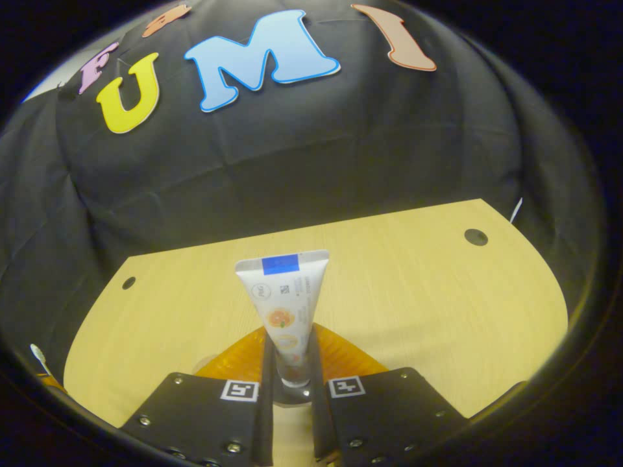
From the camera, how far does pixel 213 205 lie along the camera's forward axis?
0.53 meters

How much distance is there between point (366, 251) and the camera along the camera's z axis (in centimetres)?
36.5

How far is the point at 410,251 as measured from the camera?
340mm

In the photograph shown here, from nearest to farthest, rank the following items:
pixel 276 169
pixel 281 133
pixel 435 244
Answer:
pixel 435 244
pixel 281 133
pixel 276 169

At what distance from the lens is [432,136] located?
41.6 centimetres

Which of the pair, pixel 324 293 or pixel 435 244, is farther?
pixel 435 244

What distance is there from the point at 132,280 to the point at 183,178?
0.35 meters

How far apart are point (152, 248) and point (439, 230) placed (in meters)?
0.88

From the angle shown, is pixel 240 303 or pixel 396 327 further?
pixel 240 303

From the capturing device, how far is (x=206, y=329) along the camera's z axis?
0.852 ft

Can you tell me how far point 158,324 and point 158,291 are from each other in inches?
4.24

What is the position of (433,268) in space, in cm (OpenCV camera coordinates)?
(20.1, 6.1, 29.4)

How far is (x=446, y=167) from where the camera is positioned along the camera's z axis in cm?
46.2

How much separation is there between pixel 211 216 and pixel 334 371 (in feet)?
1.85

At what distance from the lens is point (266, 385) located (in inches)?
2.62

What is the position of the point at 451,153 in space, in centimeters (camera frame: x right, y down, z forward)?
(39.3, -24.8, 43.8)

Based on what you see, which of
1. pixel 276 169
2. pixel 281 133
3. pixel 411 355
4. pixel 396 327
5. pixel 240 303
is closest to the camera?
pixel 411 355

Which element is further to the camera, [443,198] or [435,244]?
[443,198]

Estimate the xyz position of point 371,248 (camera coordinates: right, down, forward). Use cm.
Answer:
(11.1, 3.0, 37.1)

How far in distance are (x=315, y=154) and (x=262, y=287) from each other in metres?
0.43

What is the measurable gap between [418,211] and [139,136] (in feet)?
2.61

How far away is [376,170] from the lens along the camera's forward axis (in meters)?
0.47

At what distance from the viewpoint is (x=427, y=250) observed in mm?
333
